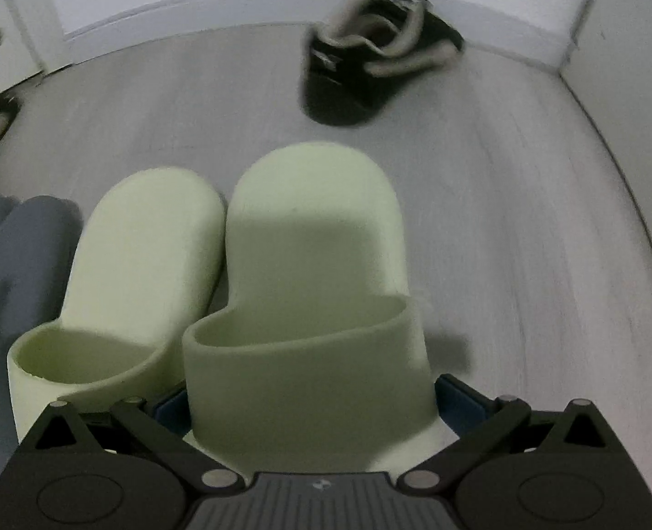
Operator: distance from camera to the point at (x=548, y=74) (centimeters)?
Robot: 35.2 centimeters.
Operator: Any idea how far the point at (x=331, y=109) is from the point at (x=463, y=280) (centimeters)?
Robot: Looks like 15.6 centimeters.
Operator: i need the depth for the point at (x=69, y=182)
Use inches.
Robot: Its depth is about 9.2 inches.
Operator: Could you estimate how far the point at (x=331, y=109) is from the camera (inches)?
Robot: That's 9.5 inches.
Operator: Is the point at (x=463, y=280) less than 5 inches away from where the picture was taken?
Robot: No
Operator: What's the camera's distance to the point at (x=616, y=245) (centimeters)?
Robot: It's about 21.7 centimeters away.
